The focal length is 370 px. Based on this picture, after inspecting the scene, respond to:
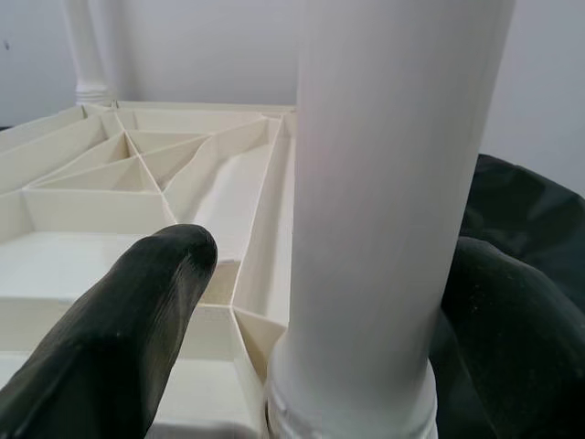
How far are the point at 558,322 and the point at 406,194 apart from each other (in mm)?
32

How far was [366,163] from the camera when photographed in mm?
61

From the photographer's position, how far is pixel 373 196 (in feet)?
0.208

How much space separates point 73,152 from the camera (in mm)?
385

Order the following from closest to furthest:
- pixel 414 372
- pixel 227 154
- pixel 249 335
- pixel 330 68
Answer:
pixel 330 68 < pixel 414 372 < pixel 249 335 < pixel 227 154

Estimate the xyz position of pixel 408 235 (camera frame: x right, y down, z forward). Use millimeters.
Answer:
(20, 4, 66)

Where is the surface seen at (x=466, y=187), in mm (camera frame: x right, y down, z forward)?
(32, -5, 69)

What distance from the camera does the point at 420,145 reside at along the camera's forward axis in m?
0.060

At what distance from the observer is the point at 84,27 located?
1.486ft

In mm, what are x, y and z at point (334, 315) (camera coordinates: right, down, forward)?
(8, 20, 76)

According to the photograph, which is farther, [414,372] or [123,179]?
[123,179]

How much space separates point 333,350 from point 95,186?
10.29 inches

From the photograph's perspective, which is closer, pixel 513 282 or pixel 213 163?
pixel 513 282

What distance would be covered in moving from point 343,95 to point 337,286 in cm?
3.5

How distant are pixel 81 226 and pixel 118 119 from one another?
0.219m

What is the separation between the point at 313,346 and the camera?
83 mm

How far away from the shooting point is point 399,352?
3.14 inches

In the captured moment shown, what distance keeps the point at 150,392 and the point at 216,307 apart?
0.080 metres

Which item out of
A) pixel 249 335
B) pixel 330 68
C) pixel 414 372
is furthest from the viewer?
pixel 249 335

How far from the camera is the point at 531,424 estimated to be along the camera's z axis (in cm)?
6.1

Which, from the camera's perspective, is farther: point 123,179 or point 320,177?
point 123,179

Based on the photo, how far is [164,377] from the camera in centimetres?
7.1
